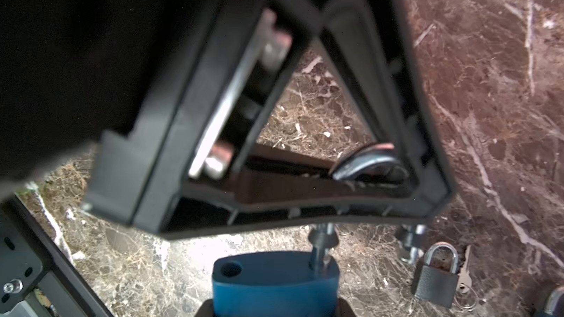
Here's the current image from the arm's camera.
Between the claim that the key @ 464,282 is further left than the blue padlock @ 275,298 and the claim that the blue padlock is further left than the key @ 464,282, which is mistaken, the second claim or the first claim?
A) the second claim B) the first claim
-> B
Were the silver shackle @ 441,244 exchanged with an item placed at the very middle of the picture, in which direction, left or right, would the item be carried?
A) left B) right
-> B
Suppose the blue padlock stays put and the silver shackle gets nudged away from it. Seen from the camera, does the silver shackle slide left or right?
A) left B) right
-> B
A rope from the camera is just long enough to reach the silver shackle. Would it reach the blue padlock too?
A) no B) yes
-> B
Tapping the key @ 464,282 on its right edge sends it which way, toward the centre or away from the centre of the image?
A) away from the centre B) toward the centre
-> B
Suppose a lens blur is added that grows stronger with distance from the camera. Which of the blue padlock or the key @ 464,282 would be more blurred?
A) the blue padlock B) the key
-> B
